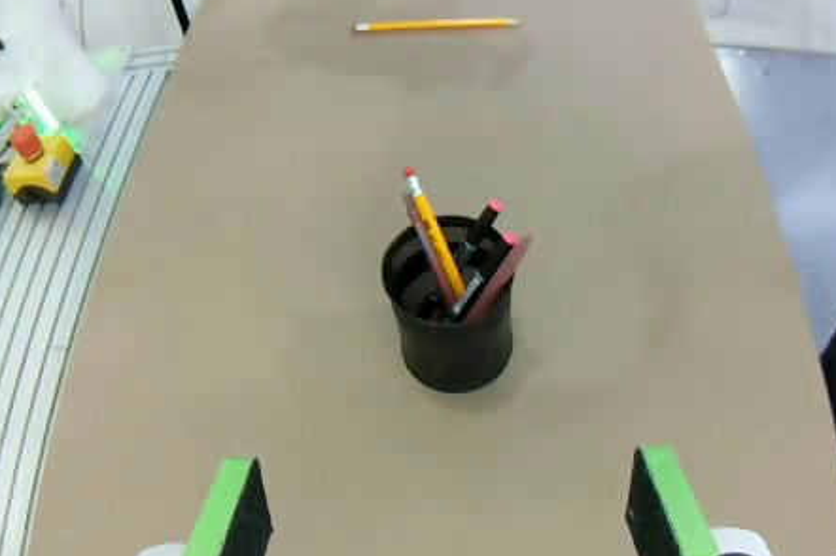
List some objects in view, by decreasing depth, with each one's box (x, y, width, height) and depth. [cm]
1. yellow emergency stop box: [4, 134, 77, 70], 77.7 cm
2. black pencil cup: [382, 216, 131, 177], 44.1 cm
3. black marker: [454, 199, 49, 68], 43.2 cm
4. black marker: [446, 233, 74, 88], 42.6 cm
5. yellow pencil: [405, 166, 60, 133], 41.8 cm

